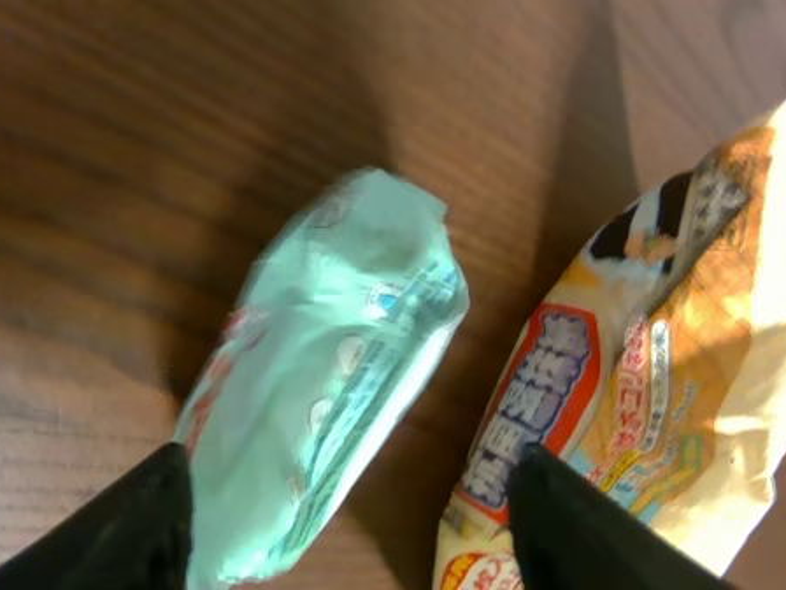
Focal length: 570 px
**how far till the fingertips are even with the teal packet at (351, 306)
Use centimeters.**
I'd say 4.0 centimeters.

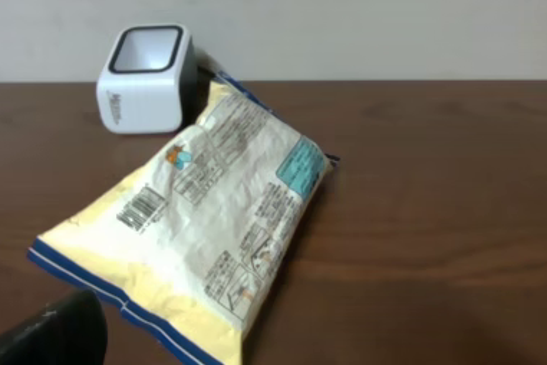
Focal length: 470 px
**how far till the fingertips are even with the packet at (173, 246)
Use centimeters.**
I'd say 13.8 centimeters.

